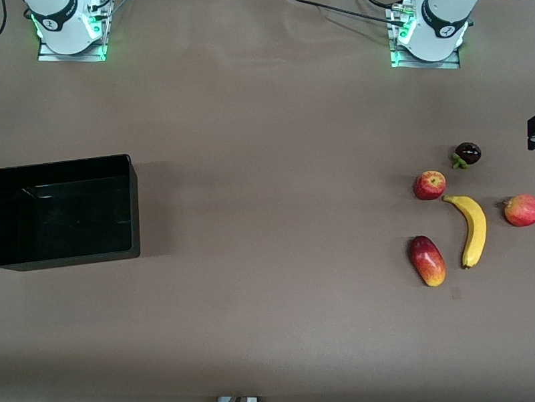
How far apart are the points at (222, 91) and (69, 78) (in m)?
0.440
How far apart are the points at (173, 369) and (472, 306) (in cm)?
71.7
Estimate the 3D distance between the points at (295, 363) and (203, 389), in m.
0.216
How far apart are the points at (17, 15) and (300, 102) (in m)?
0.883
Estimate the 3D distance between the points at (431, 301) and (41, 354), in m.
0.917
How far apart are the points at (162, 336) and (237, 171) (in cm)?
45.1
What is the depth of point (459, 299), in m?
1.041
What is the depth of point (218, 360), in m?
0.996
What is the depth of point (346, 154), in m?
1.164
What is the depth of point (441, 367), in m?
0.993
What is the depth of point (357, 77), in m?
1.237
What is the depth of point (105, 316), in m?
1.028
